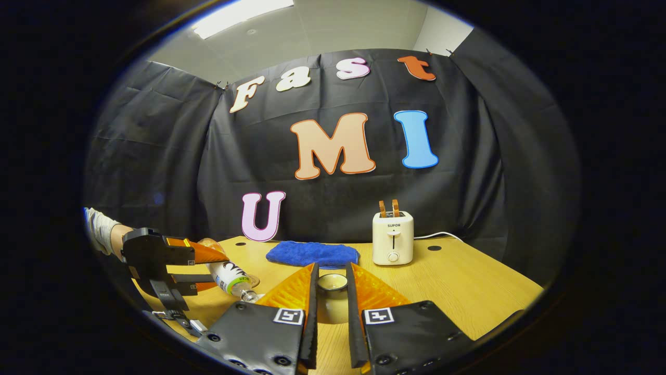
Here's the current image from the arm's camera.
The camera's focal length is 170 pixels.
The straight-line distance between the surface at column 256, row 258 and the toaster at column 393, row 237 is 51cm.
The scene depth at the toaster at column 393, row 237 is 44cm.
The distance of the surface at column 454, row 233 from the surface at column 394, row 150 is about 51cm.
The surface at column 454, row 233 appears at a camera distance of 59cm.
The photo places the surface at column 282, row 275 at a depth of 43cm.
Measured from the camera, the closer of the surface at column 394, row 150 and the surface at column 437, row 263 is the surface at column 437, row 263.
Comparing the surface at column 263, row 84 and the surface at column 421, row 238, the smaller distance from the camera belongs to the surface at column 421, row 238.
The scene depth at the surface at column 256, row 258 is 55cm.
